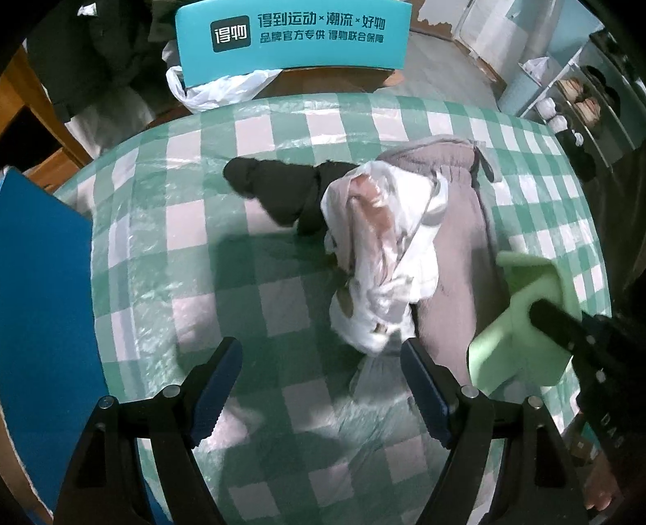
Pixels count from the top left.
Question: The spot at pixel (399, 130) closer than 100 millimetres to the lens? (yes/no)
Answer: No.

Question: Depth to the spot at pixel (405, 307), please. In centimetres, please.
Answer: 12.5

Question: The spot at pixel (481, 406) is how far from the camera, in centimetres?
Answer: 5.9

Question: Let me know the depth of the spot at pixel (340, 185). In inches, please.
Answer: 4.4

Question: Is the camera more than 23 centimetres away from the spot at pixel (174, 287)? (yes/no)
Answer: No.

